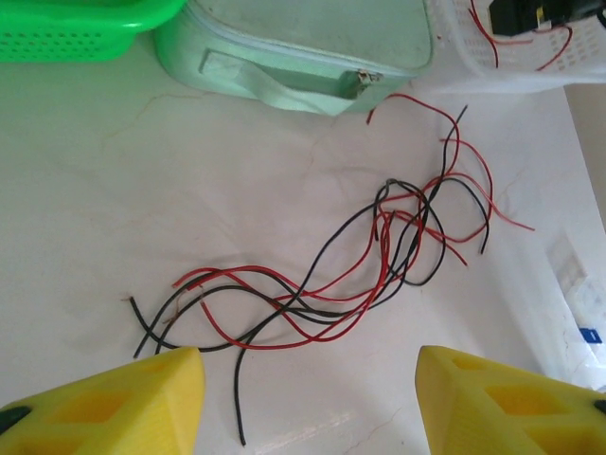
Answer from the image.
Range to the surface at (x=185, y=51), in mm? around 295mm
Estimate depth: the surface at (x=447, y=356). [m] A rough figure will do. around 0.08m
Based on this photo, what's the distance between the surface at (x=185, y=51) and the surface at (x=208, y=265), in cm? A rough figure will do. around 17cm
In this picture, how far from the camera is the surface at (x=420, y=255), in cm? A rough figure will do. around 43cm
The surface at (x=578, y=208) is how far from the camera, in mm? around 604mm
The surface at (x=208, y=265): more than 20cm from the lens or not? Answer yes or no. yes
